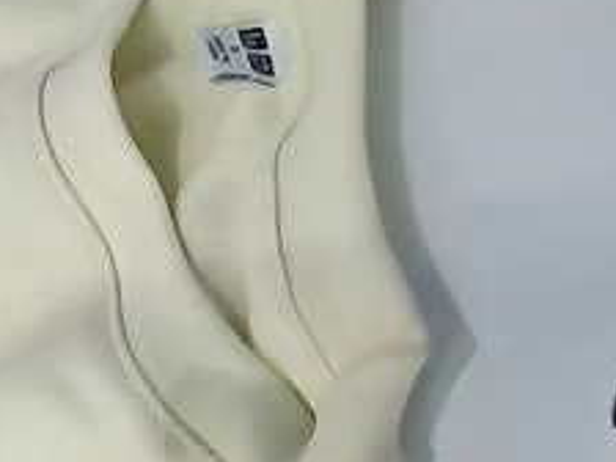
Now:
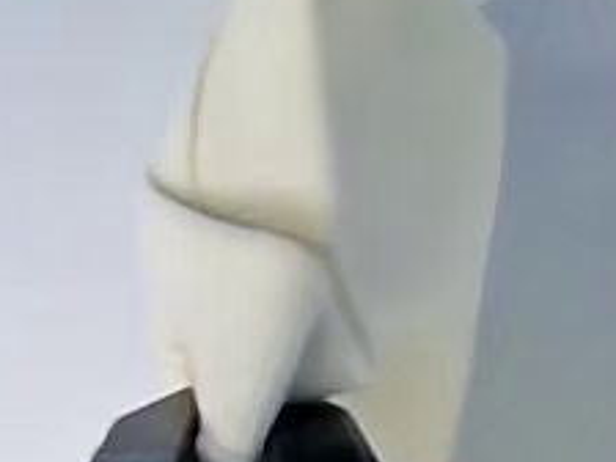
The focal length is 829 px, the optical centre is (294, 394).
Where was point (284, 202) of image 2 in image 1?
moved
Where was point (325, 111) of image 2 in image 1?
moved
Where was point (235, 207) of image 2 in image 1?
moved
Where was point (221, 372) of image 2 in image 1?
moved
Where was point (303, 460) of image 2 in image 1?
on the gripper
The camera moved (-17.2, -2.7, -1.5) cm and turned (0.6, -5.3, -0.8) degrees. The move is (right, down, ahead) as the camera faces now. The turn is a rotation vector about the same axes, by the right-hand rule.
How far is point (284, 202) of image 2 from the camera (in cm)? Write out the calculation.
In image 1: it moved, so can't triangulate
Depth ≈ 8.6 cm
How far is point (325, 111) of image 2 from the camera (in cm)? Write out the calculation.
In image 1: it moved, so can't triangulate
Depth ≈ 9.0 cm
